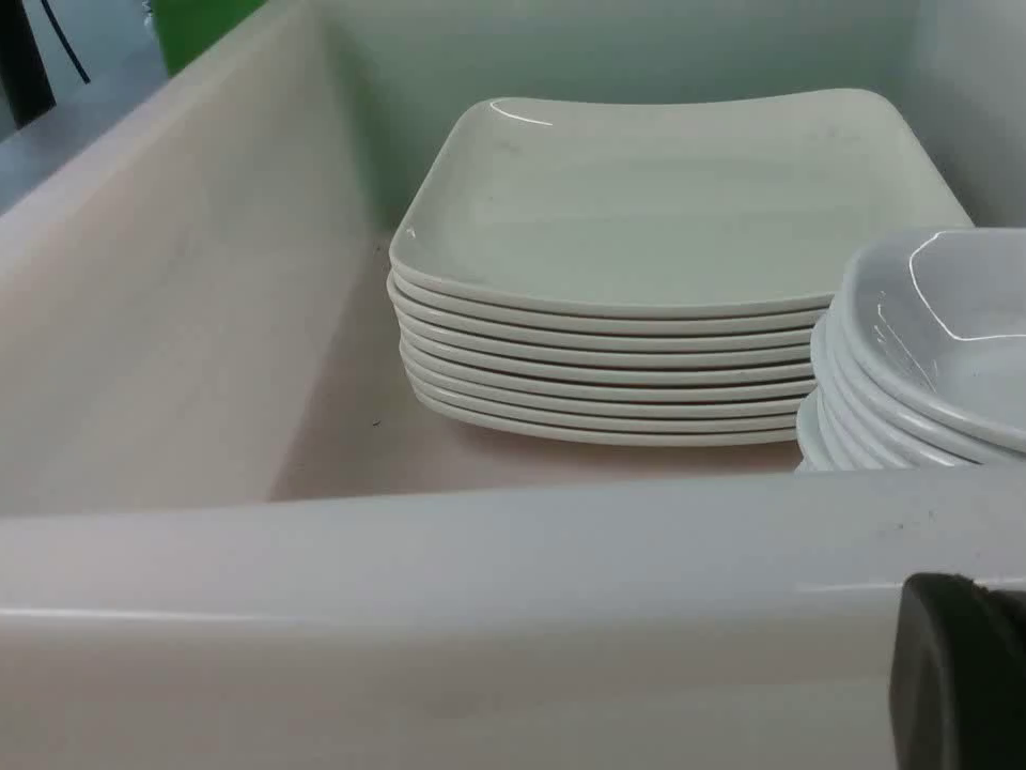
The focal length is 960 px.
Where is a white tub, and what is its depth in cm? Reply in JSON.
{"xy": [628, 624], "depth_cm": 13.1}
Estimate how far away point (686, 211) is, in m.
0.452
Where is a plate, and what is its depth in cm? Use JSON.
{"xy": [600, 210], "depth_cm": 45.6}
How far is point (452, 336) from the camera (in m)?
0.359
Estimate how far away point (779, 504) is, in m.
0.143
